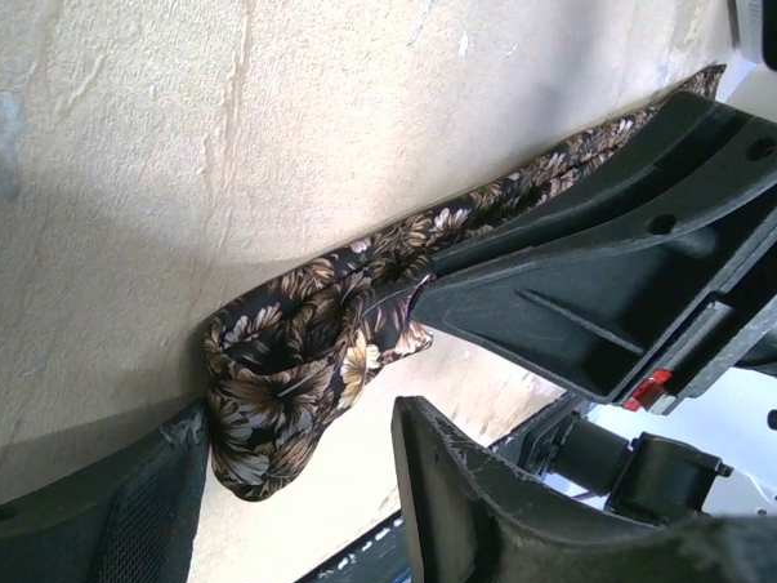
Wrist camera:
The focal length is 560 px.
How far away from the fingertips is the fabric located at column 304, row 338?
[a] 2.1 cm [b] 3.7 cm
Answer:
a
